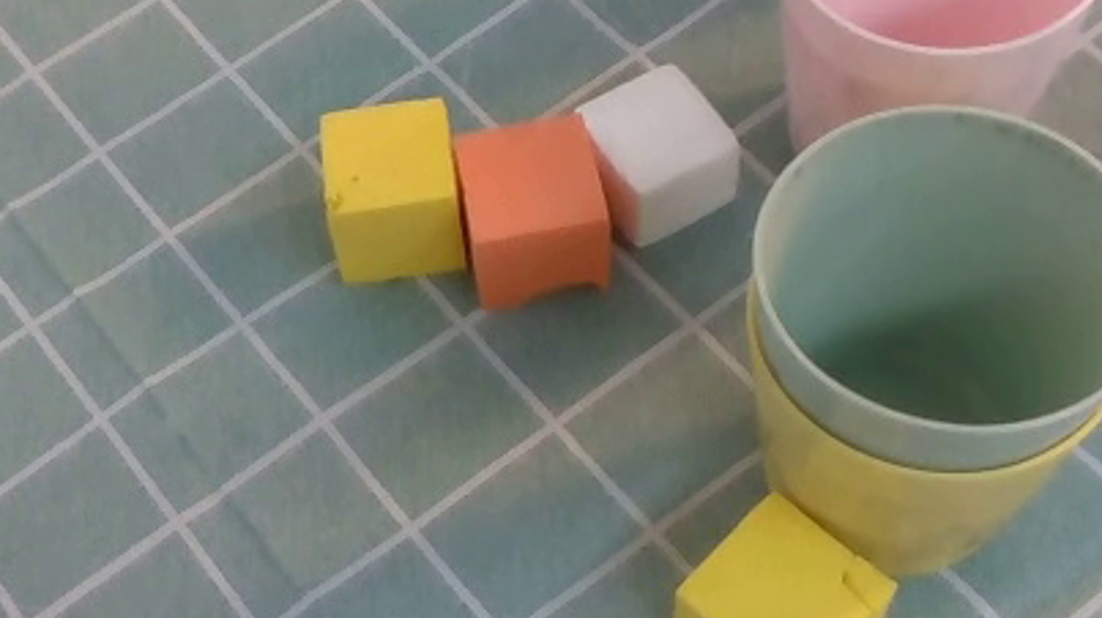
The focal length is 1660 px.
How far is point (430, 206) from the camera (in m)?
0.458
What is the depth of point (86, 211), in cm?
51.6
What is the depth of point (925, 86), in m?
0.404
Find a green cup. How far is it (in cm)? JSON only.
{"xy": [955, 272], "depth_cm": 39.4}
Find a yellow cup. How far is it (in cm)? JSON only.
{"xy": [914, 520], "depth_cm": 36.6}
